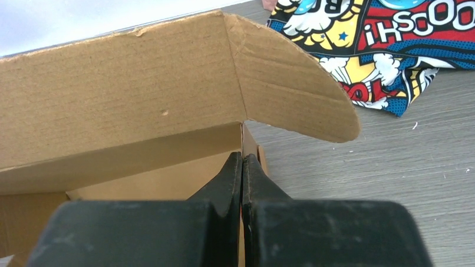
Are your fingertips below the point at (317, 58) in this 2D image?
Yes.
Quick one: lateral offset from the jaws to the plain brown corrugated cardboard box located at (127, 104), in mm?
Something like 57 millimetres to the left.
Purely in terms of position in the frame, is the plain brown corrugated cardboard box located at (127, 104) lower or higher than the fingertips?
The plain brown corrugated cardboard box located at (127, 104) is higher in the frame.
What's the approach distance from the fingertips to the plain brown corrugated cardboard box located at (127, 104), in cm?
0.9 centimetres or so.
